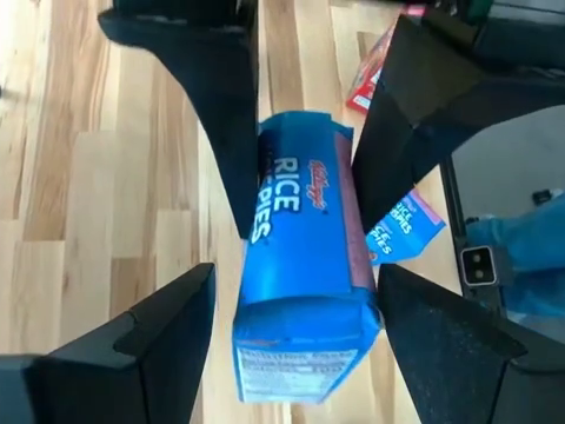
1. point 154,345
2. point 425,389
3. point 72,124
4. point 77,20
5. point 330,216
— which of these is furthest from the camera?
point 77,20

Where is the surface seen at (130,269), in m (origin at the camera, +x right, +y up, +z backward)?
(-0.154, -0.058, -0.378)

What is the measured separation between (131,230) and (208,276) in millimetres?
325

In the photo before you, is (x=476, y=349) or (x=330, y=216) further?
(x=330, y=216)

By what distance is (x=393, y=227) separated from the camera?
33.9cm

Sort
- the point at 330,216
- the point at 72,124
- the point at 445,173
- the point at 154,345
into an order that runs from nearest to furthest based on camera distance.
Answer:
1. the point at 154,345
2. the point at 330,216
3. the point at 72,124
4. the point at 445,173

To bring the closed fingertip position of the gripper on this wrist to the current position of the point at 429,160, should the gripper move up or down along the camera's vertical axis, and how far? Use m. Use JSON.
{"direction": "up", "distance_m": 0.034}

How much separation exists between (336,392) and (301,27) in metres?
0.45

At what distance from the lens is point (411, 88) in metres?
0.10

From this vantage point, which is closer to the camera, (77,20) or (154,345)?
(154,345)

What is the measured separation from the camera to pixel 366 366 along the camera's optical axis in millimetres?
419

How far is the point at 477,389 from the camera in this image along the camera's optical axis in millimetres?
66

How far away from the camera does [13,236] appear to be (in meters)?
0.36

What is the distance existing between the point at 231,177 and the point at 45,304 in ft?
1.10

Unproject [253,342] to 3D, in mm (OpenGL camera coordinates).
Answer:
(-8, -36, -104)

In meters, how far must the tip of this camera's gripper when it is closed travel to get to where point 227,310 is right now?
0.30

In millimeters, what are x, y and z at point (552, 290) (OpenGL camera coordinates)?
(719, -209, -1033)

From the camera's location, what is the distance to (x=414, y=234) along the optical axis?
0.33 meters

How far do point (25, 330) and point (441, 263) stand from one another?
45.9 cm

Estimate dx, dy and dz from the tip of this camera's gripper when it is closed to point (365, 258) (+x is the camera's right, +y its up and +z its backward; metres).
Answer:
(0.016, 0.008, 0.008)

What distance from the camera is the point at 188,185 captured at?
0.42 meters

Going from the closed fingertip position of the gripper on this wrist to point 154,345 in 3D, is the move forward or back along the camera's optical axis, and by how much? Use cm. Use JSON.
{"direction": "back", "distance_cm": 4.8}

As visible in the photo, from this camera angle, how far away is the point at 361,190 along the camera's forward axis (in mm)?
119

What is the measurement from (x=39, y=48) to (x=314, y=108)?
0.32m

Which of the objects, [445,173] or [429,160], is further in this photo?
[445,173]

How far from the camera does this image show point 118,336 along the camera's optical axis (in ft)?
0.20

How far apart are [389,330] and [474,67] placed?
0.212 ft
